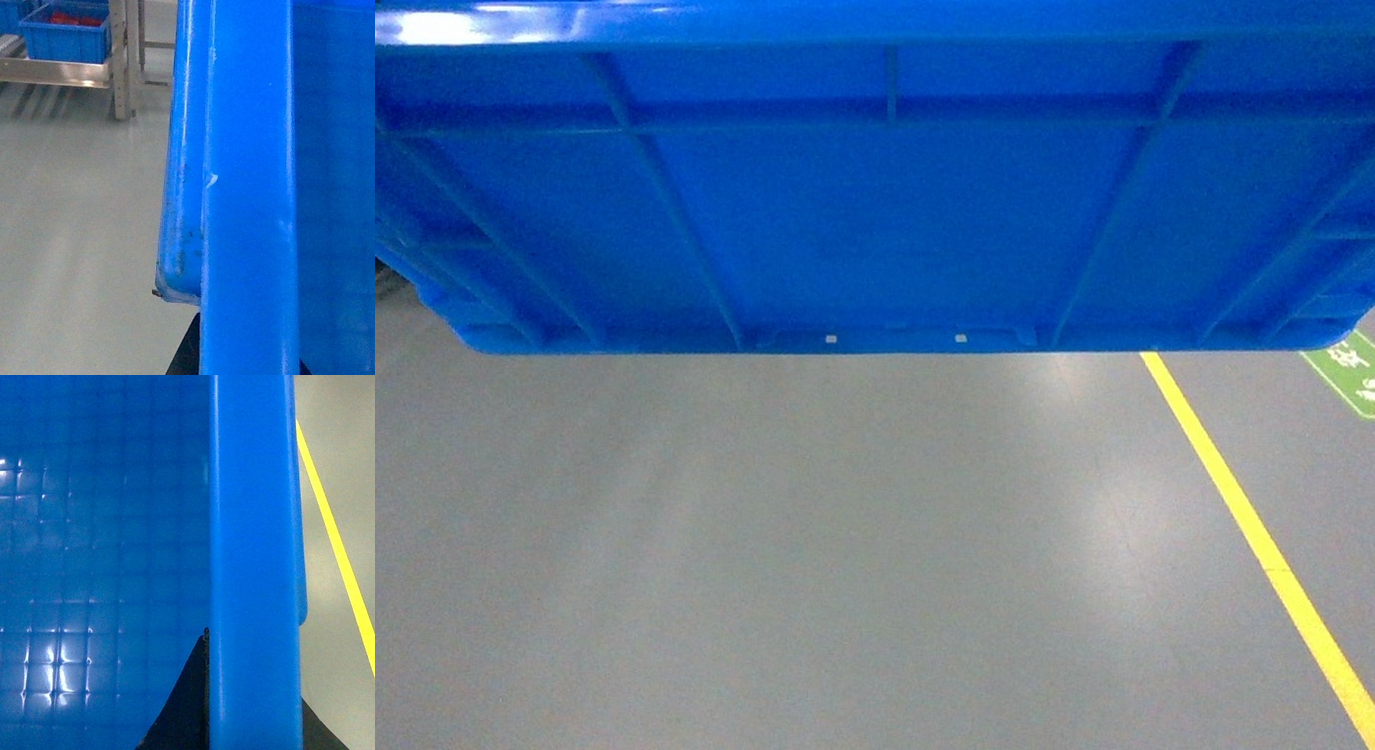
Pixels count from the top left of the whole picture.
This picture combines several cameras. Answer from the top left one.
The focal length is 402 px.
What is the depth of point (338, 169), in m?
0.25
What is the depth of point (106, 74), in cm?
174.4
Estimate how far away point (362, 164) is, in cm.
24.7
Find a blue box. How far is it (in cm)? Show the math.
Pixel: (65, 36)
Edge pixels: (21, 27), (110, 34)
Apparent size = √((110 - 21)² + (34 - 27)²) = 89 px
Real size ≈ 35.5 cm
Depth = focal length · real size / apparent size = 402 · 35.5 / 89 = 160.3 cm
